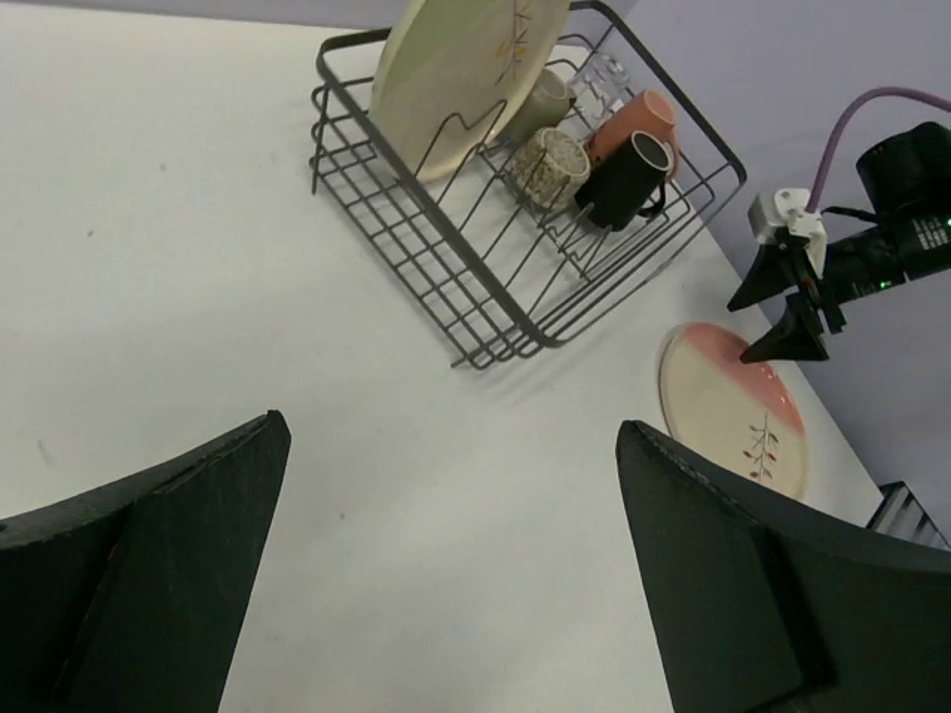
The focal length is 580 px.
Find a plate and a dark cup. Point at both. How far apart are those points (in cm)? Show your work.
Plate: at (728, 407), depth ≈ 59.9 cm
Dark cup: at (621, 184), depth ≈ 55.6 cm
Offset across the image ≈ 24.9 cm
Depth offset = 59.9 - 55.6 = 4.3 cm
Straight-line distance = √(offset across the image² + depth offset²) = √(24.9² + 4.3²) = 25.3 cm
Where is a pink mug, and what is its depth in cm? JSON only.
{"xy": [648, 112], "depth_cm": 57.1}
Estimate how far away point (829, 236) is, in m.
0.69
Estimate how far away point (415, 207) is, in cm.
50.2
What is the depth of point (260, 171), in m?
0.44
